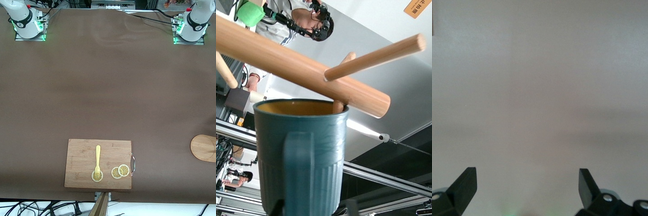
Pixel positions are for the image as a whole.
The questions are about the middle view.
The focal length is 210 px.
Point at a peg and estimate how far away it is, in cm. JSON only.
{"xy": [375, 56], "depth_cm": 13.6}
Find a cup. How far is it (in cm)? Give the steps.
Pixel: (321, 161)
Opposite edges: (259, 168), (342, 166)
Apparent span = sqrt((342 - 259)^2 + (168 - 166)^2) = 83 px
Physical span ≈ 6.3 cm
Depth = focal length * physical span / apparent span = 210 * 6.3 / 83 = 15.9 cm
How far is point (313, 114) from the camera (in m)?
0.212
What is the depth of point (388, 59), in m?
0.131
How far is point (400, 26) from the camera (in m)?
2.378
